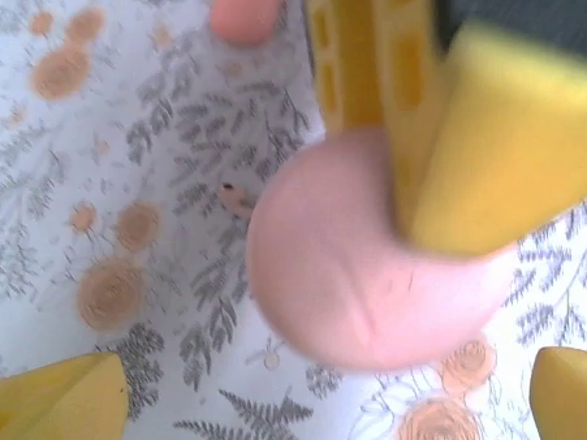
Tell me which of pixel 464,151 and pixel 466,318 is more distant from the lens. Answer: Probably pixel 466,318.
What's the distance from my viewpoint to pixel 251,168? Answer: Pixel 251,168 sits about 12 inches away.
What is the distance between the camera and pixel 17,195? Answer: Depth: 13 inches.
